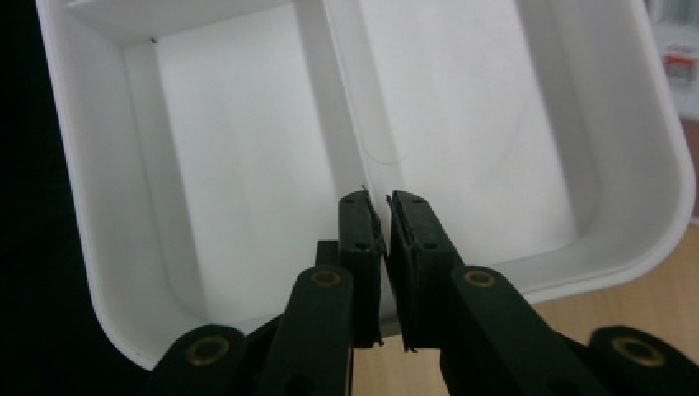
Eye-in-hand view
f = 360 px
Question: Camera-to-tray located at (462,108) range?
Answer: 18.5 cm.

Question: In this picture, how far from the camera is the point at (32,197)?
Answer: 23.6 cm.

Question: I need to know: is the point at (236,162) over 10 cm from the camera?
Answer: Yes.

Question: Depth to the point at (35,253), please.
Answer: 23.3 cm.

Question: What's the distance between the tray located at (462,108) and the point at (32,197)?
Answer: 27.7 cm.

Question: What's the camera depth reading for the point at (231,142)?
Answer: 19.3 cm.

